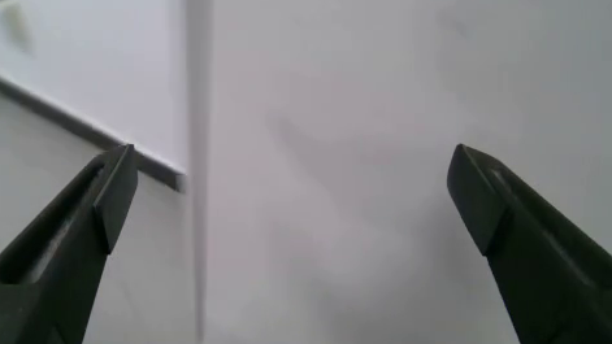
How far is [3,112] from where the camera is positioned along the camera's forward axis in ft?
3.164

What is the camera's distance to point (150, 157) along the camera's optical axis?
2.876ft

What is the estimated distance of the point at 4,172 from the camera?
88.7 cm

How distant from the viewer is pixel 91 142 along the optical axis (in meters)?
0.919

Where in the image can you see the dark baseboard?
[48, 109]

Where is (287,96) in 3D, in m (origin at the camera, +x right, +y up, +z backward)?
(-0.009, 0.034, -0.193)

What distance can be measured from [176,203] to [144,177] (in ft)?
0.308

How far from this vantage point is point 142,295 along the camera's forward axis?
80.7cm

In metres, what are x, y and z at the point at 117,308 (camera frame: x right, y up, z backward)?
(-0.366, -0.266, -0.786)

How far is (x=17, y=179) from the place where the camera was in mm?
883

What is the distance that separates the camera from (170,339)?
77.5 cm

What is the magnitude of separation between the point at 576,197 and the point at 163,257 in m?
0.806

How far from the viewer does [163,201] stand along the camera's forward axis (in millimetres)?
916
